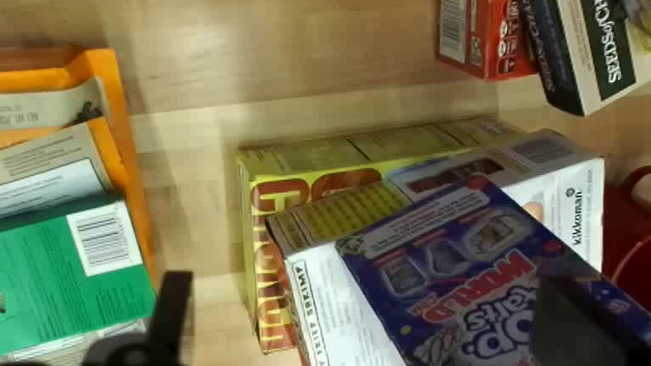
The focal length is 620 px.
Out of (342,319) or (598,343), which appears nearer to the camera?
(598,343)

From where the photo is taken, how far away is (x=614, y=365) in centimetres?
13.2

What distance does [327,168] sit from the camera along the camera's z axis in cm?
40.6

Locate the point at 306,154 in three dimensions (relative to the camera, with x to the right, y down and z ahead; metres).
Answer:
(-0.014, -0.019, 0.425)

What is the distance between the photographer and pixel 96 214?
35.5cm

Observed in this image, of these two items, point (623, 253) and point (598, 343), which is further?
point (623, 253)

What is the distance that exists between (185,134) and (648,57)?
28.0 cm

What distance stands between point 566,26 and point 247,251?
240 mm

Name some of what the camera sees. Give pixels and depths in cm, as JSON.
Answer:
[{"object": "white-and-red kikkoman box", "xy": [344, 338], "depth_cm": 38.0}, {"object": "yellow box", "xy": [344, 156], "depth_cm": 42.3}, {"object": "green box", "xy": [30, 277], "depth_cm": 35.5}]

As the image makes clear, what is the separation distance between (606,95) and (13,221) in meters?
0.35

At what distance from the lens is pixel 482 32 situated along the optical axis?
1.316 ft

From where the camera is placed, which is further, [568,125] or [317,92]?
[568,125]

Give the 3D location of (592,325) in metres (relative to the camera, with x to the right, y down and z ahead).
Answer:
(0.057, 0.031, 0.140)

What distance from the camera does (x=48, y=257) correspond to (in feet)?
1.16

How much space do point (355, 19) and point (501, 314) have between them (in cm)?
21.9

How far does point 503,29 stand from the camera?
0.40m

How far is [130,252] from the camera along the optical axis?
368 millimetres

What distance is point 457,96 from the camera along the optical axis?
46.8cm
